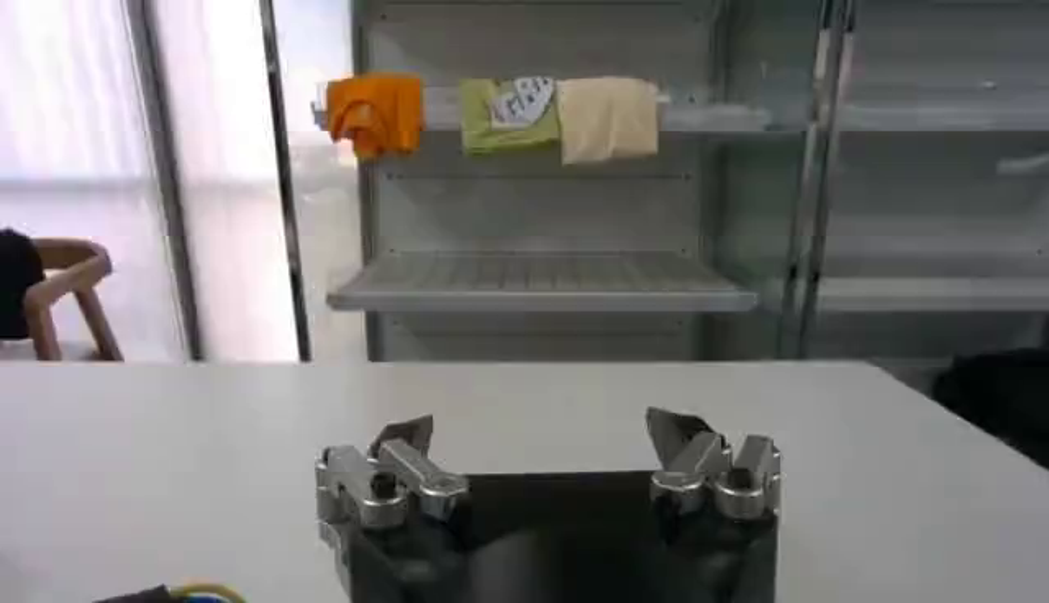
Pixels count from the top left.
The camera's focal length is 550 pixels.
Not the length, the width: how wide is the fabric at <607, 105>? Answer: My estimate is 18.6 cm.
